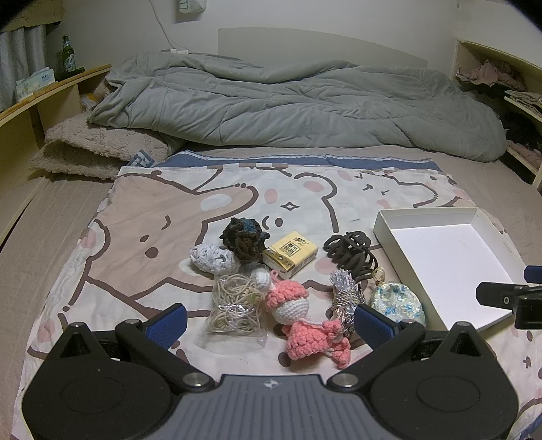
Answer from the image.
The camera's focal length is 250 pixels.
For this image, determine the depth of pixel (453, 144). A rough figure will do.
~78cm
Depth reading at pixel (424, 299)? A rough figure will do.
~31cm
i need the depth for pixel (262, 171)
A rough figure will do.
~58cm
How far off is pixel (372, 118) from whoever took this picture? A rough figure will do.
~75cm
